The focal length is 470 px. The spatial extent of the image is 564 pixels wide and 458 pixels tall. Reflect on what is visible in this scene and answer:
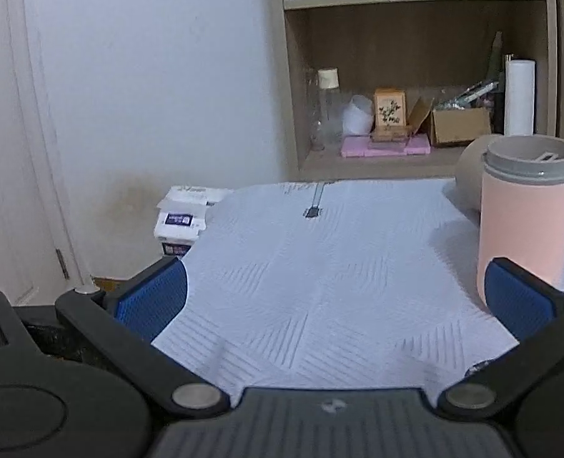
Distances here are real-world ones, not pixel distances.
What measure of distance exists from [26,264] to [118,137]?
0.478 metres

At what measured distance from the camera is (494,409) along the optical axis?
0.059 meters

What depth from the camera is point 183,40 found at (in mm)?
1132

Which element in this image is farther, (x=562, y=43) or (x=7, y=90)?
(x=7, y=90)

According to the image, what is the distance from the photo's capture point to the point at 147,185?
1.345 meters

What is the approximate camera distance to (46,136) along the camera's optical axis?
4.270ft

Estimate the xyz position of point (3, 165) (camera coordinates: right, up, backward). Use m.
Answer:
(-0.794, 0.144, -1.145)

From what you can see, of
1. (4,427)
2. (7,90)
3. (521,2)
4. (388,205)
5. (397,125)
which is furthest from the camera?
(7,90)

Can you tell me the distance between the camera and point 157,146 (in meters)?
1.282

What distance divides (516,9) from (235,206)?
0.714 m

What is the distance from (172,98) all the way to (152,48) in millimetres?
149

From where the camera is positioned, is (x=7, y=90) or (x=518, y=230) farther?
(x=7, y=90)

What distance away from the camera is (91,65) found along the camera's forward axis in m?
1.212

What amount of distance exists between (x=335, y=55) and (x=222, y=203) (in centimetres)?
61.8

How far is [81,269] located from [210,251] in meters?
1.241

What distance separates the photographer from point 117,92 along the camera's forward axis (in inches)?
48.60

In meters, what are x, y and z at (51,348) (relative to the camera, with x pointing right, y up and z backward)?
(-0.051, -0.028, -0.092)

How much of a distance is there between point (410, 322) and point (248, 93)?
964mm

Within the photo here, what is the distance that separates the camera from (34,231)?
1282 millimetres

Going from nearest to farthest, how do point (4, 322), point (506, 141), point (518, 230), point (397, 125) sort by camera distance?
point (4, 322) < point (518, 230) < point (506, 141) < point (397, 125)

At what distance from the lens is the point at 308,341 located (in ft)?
0.964

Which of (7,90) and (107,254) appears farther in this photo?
(107,254)

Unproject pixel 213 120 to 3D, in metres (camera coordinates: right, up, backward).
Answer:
(-0.184, 0.286, -1.211)
